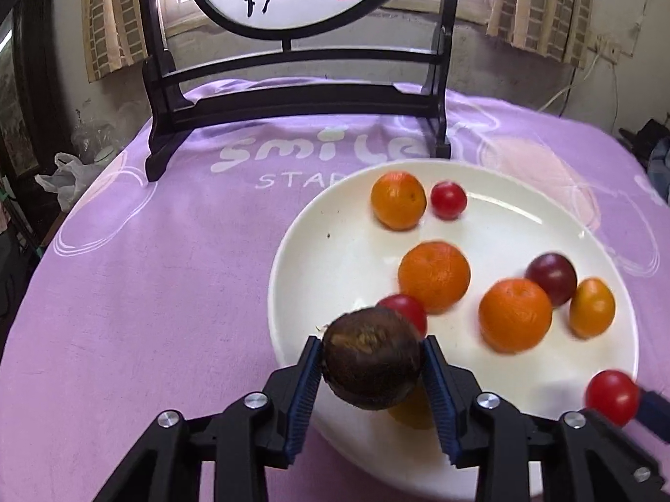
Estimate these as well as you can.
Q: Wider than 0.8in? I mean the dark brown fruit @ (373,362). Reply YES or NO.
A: YES
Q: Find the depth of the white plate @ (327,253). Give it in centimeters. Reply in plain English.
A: Looking through the camera, the white plate @ (327,253) is about 20.5cm away.
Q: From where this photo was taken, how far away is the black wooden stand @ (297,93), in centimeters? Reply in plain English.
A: The black wooden stand @ (297,93) sits 29.7cm from the camera.
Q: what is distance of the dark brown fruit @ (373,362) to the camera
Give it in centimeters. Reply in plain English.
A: Along the camera's viewing axis, the dark brown fruit @ (373,362) is 10.2cm out.
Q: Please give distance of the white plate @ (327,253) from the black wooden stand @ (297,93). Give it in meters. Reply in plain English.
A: Straight-line distance, the white plate @ (327,253) to the black wooden stand @ (297,93): 0.223m.
